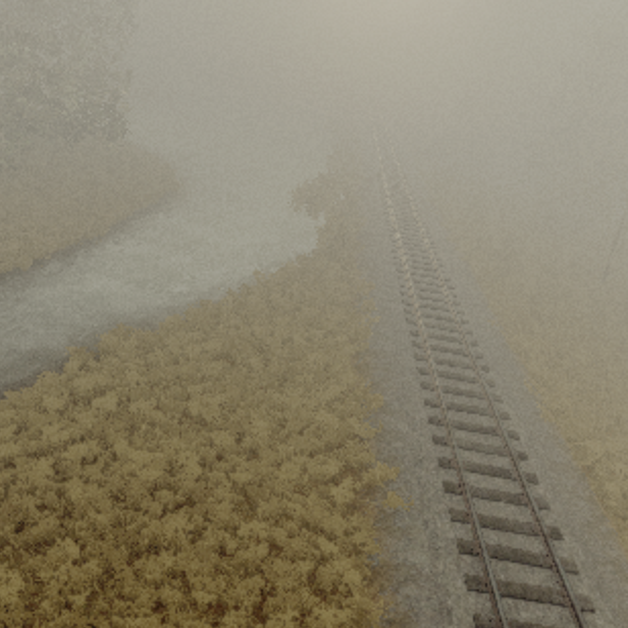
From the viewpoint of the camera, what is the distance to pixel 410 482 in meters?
15.8

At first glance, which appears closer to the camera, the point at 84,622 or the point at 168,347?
the point at 84,622

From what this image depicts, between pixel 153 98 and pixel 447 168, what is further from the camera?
pixel 153 98

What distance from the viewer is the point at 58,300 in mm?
23003

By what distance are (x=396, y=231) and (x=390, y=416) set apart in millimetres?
19471

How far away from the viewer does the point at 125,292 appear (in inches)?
974

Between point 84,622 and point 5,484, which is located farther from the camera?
point 5,484

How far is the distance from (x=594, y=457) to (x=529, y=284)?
15.9 metres

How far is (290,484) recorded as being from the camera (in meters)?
15.3

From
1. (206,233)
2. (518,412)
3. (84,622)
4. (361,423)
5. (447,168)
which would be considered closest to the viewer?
(84,622)

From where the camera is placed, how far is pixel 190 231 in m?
33.2

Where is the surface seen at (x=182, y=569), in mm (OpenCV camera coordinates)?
(-2581, 4988, 12501)

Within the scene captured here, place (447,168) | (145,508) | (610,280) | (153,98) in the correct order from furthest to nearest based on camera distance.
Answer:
1. (153,98)
2. (447,168)
3. (610,280)
4. (145,508)

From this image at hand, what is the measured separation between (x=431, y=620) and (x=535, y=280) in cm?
2459

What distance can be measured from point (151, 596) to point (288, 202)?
3340cm

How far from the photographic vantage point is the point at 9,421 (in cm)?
1558

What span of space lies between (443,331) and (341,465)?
32.2 ft

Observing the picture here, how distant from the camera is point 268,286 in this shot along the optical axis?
25.9 meters

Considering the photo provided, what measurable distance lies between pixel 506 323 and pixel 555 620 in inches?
645
